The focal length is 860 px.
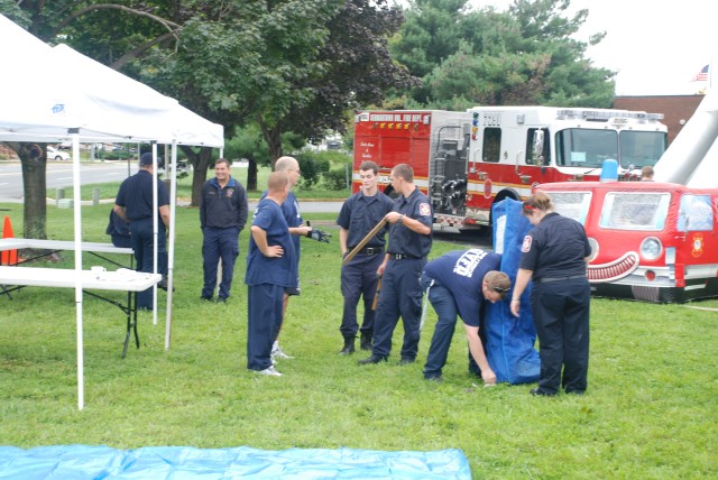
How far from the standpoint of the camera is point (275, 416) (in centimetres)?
624

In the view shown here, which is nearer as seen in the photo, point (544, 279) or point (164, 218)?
point (544, 279)

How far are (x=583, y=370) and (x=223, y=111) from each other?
15205mm

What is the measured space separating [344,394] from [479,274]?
147cm

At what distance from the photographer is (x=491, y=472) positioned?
524 centimetres

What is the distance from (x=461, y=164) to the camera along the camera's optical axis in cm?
1941

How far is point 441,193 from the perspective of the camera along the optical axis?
19.6 meters

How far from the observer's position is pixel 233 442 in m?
5.64

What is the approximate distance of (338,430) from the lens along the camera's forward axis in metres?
5.95

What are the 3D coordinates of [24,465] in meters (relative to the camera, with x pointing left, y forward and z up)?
(1.98, 5.06, -1.34)

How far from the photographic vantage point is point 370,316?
8.62 metres

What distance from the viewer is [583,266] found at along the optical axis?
6.72 m

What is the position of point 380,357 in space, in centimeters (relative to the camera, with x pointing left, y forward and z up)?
(-21, 806, -110)

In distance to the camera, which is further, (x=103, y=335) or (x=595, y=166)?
(x=595, y=166)

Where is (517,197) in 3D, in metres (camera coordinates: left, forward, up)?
(-3.26, 17.59, 0.86)

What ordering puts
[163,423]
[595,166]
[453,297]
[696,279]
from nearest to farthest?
1. [163,423]
2. [453,297]
3. [696,279]
4. [595,166]

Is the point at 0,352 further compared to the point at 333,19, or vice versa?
the point at 333,19

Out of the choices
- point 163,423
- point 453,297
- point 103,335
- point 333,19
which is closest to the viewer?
point 163,423

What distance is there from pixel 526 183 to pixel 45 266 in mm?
9344

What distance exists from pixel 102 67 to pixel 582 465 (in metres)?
5.47

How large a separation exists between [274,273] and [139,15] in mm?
8990

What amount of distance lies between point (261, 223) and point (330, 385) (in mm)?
1476

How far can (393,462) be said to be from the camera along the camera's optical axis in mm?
5270
